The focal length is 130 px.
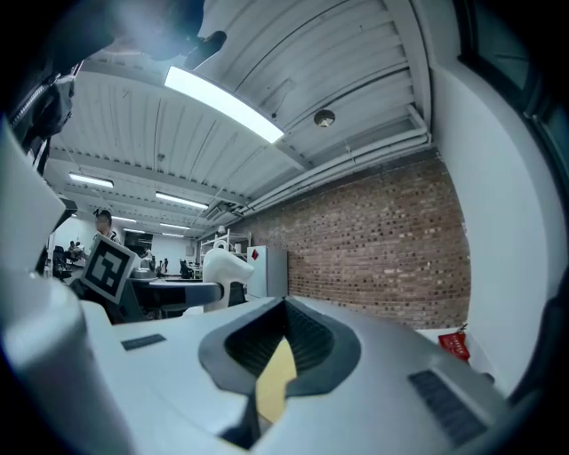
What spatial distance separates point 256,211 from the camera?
3.038 metres

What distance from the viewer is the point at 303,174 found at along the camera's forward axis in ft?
6.190

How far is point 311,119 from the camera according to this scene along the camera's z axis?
130.1 centimetres

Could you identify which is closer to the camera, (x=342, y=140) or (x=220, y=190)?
(x=342, y=140)

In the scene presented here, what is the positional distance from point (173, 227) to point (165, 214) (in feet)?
1.916

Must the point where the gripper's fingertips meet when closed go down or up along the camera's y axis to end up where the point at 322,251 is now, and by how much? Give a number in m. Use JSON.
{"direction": "down", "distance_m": 0.301}

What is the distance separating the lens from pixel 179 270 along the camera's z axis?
4.237 metres

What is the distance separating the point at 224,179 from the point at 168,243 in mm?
4003

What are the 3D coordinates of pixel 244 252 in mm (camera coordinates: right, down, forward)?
(-1092, 627, 3319)

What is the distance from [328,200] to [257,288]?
1.759 metres

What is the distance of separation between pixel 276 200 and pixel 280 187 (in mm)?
407

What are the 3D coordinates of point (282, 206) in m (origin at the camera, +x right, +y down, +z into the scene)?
(-0.088, -0.441, 2.678)

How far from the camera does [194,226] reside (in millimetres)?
4297

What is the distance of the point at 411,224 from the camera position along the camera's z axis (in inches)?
48.07

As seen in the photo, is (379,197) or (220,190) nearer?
(379,197)

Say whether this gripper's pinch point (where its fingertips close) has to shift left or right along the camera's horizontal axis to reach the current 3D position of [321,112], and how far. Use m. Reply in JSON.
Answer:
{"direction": "right", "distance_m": 0.302}

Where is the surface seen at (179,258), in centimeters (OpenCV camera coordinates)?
(-415.7, 115.2, 431.3)

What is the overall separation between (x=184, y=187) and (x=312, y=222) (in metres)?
2.510

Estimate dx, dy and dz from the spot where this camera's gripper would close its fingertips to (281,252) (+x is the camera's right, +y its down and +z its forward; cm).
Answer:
(-8.1, 35.9, 212.1)

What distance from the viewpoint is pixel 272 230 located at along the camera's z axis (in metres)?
2.762

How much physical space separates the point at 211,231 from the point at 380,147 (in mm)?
5098

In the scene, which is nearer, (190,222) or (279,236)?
(279,236)

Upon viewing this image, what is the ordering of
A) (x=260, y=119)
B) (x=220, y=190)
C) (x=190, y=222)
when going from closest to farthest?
(x=260, y=119)
(x=220, y=190)
(x=190, y=222)

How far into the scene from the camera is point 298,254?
2.245 meters

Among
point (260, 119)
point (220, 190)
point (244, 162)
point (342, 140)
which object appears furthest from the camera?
point (220, 190)

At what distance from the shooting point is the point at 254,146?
168.7 cm

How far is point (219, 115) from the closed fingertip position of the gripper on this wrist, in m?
1.657
